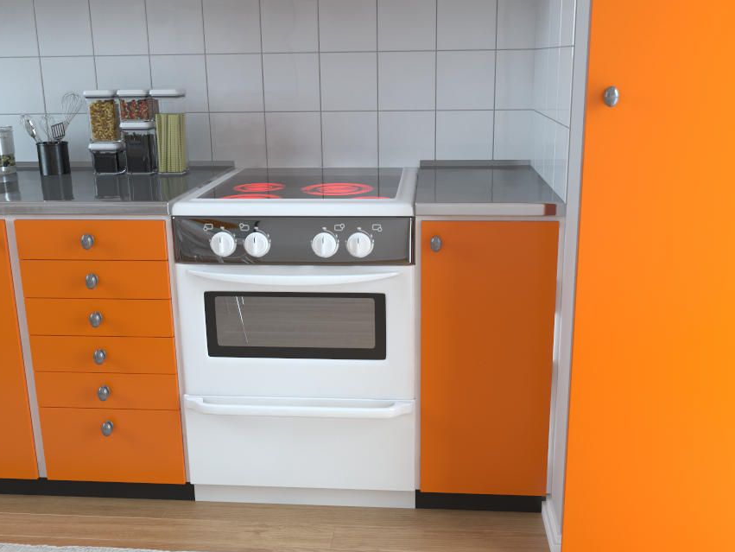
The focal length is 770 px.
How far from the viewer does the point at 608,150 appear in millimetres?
1544

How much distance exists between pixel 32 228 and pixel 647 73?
151 cm

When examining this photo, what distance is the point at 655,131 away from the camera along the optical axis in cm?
152

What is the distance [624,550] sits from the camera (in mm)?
1781

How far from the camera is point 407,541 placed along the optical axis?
1991 mm

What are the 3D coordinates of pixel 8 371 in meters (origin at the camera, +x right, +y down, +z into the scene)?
(-0.98, 0.26, 2.09)

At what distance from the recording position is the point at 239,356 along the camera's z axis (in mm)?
2022

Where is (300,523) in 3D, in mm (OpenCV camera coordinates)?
(-181, 663, 2075)

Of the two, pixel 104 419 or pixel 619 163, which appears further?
pixel 104 419

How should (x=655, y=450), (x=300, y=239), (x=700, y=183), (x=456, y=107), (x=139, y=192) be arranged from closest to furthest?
(x=700, y=183) → (x=655, y=450) → (x=300, y=239) → (x=139, y=192) → (x=456, y=107)

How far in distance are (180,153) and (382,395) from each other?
0.99 meters

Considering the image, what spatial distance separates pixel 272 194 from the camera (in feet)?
6.58

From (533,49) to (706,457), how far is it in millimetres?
1325

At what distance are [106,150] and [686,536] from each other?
1.91m

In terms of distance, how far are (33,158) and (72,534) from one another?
4.20 feet

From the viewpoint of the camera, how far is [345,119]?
2.49 metres

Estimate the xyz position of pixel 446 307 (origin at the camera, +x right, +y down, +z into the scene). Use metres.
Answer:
(0.20, 0.08, 1.93)

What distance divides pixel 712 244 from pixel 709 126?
0.24 meters

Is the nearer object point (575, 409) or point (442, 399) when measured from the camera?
point (575, 409)

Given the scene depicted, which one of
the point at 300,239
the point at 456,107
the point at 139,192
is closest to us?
the point at 300,239

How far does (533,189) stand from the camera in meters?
2.02

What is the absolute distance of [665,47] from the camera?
58.0 inches
